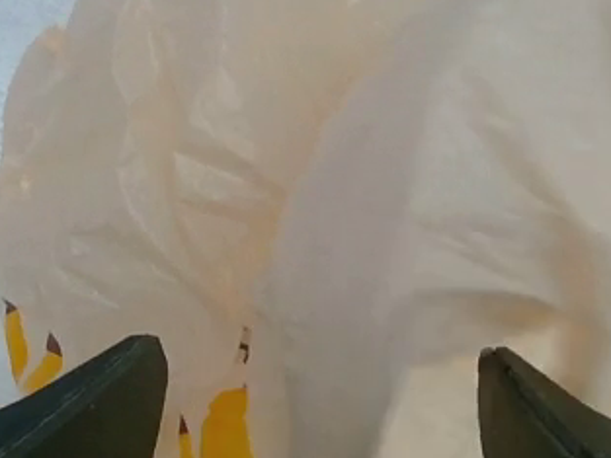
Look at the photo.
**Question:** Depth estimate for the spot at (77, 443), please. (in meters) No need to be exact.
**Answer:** Around 0.10 meters.

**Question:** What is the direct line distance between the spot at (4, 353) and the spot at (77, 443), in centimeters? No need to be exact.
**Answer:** Around 18 centimeters.

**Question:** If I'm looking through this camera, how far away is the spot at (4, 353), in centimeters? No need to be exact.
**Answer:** Around 27 centimeters.

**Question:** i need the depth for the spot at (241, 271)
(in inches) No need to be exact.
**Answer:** Around 8 inches.

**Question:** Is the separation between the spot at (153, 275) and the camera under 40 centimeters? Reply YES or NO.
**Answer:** YES.

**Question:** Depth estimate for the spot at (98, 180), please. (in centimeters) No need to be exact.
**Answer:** Around 20 centimeters.

